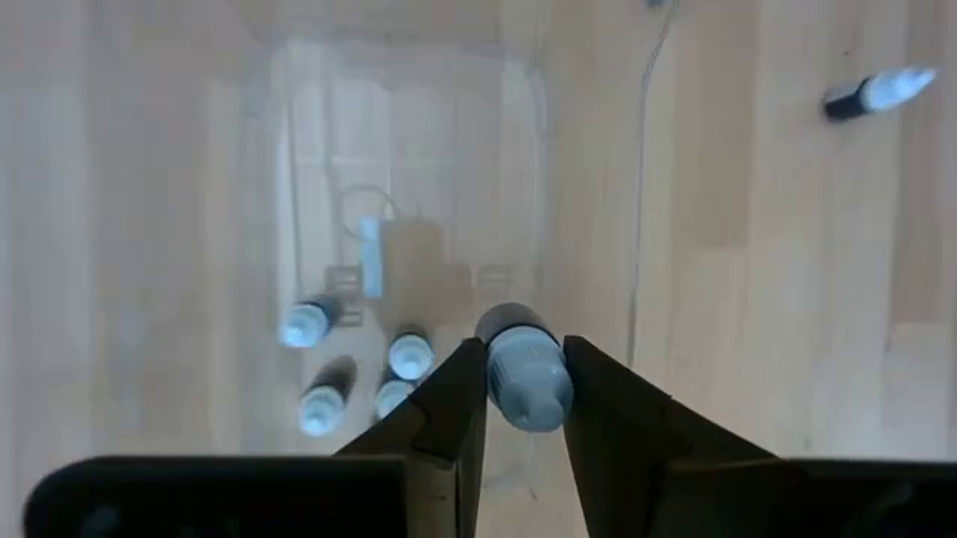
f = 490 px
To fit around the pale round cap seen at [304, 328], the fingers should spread 0.7in.
